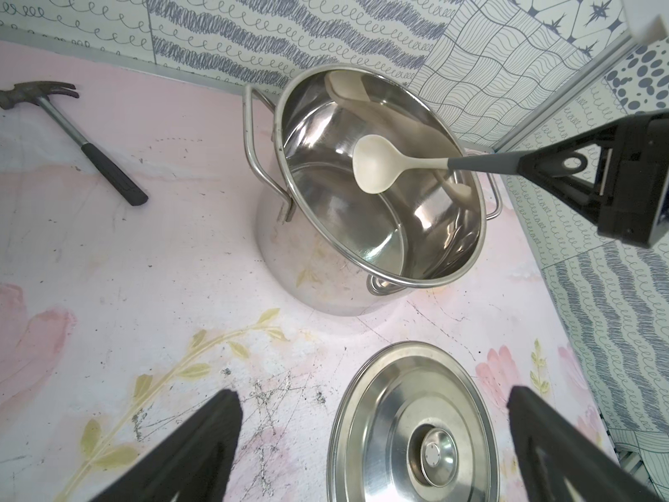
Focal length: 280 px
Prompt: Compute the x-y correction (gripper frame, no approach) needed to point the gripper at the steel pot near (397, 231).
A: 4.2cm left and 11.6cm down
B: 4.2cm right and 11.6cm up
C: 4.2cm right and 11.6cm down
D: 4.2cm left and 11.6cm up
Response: C

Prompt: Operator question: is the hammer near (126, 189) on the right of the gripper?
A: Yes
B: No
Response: B

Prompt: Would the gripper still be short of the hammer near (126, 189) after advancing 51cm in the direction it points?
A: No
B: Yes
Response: A

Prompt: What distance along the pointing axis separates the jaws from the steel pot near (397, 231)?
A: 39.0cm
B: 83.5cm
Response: A

